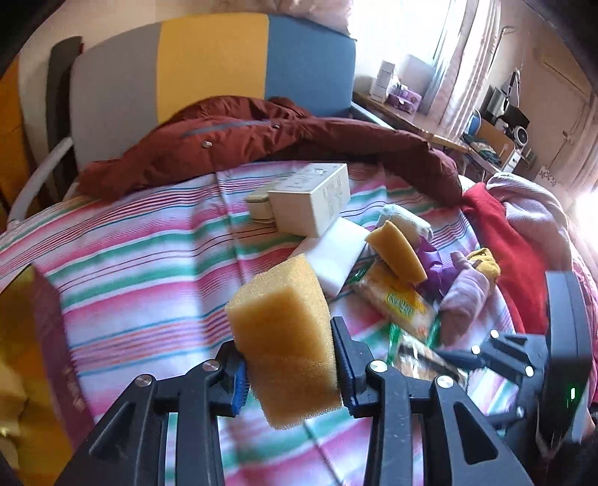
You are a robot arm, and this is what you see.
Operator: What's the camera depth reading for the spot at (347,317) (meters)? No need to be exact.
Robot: approx. 0.21 m
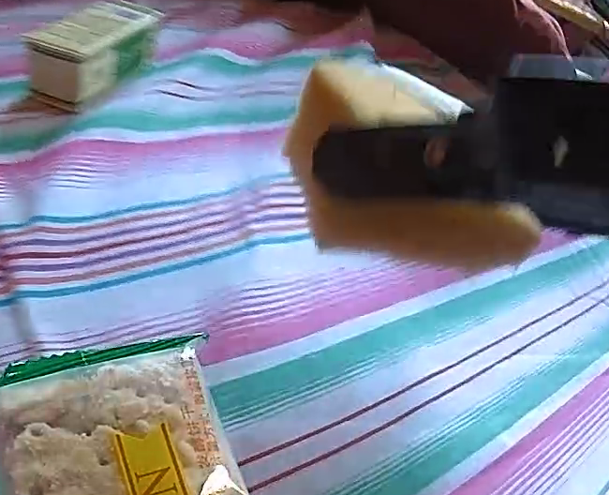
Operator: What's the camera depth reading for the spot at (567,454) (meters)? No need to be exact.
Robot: approx. 0.21 m
